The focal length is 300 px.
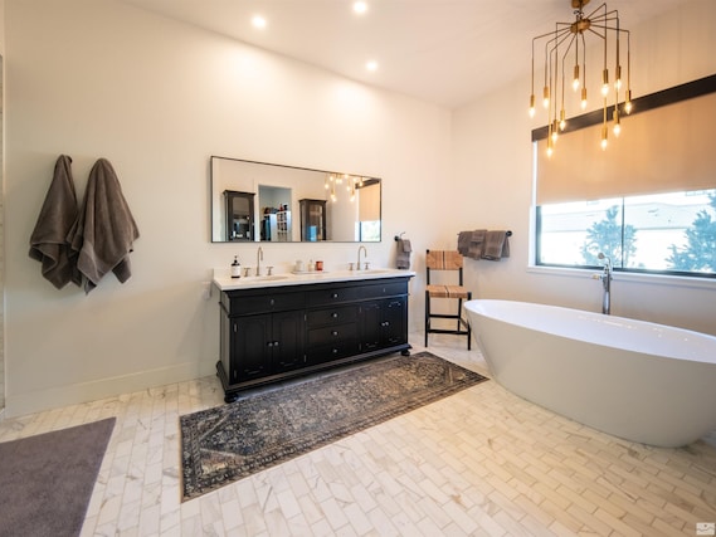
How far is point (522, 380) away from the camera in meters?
2.36

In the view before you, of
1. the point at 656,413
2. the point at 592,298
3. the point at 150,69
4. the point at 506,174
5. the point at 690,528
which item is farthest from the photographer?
the point at 506,174

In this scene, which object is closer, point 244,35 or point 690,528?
point 690,528

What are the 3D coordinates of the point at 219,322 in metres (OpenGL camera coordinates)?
(-1.25, -0.49, -2.62)

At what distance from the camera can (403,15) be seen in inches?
95.3

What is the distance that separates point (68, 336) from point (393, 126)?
3711mm

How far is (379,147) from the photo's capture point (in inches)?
140

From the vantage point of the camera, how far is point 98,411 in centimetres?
205

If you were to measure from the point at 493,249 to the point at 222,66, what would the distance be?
3.28 m

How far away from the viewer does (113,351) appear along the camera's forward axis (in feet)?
7.34

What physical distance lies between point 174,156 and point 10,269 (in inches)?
52.7

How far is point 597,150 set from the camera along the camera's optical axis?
2.84 meters

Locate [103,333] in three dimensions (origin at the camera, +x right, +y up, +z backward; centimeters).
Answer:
(-195, -50, -220)

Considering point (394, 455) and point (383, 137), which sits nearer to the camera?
point (394, 455)

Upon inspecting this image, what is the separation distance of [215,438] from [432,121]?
412cm

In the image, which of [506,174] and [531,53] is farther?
[506,174]

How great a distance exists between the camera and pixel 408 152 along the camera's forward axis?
12.5 ft

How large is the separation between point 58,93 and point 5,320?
1.61 m

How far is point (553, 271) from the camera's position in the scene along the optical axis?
319 cm

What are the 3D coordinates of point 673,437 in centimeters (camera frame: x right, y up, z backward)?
(181, -97, -181)

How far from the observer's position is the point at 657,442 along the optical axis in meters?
1.86

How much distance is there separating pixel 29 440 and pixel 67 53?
8.48 feet

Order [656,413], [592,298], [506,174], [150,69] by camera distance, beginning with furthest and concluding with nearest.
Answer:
[506,174]
[592,298]
[150,69]
[656,413]
